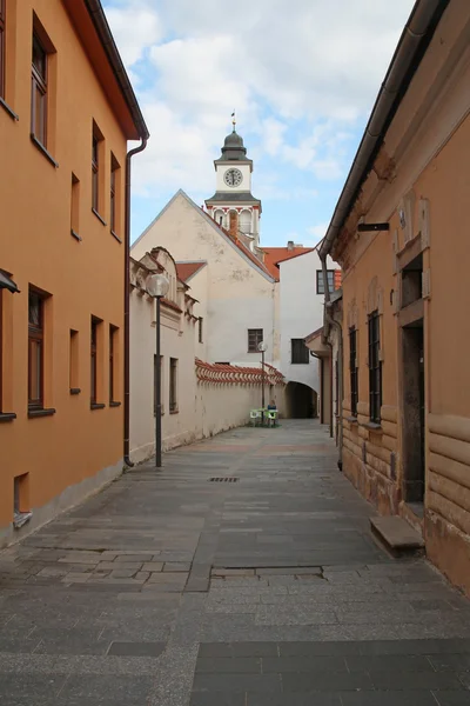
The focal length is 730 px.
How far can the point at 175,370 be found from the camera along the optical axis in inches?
760

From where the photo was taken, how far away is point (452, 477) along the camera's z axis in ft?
18.2

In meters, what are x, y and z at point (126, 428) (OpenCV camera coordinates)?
(-2.00, 1.39, 13.45)

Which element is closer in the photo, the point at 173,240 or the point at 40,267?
the point at 40,267

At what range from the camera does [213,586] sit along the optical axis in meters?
5.77

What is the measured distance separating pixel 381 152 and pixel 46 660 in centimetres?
575

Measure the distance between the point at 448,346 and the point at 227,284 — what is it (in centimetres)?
3750

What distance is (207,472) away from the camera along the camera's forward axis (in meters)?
13.5

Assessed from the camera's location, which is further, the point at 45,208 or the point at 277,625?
the point at 45,208

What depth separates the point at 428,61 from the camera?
18.1 feet

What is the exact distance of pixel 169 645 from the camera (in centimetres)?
436

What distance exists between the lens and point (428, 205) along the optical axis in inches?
248

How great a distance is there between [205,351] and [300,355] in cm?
553

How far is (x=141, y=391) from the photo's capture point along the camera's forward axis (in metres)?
15.3

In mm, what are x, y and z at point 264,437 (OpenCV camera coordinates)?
(1025, 2873, 25016)

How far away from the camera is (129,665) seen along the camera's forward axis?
13.3 feet

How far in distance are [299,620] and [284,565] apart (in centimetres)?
158

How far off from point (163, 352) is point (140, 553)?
432 inches

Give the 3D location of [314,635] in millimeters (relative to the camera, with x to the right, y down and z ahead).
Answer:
(488, 1738, 4500)

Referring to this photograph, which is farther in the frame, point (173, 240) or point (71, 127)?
point (173, 240)

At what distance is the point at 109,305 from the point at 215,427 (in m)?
14.4

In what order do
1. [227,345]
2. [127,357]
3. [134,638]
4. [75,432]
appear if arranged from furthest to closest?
[227,345] → [127,357] → [75,432] → [134,638]

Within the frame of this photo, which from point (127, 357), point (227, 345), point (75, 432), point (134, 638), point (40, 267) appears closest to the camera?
point (134, 638)
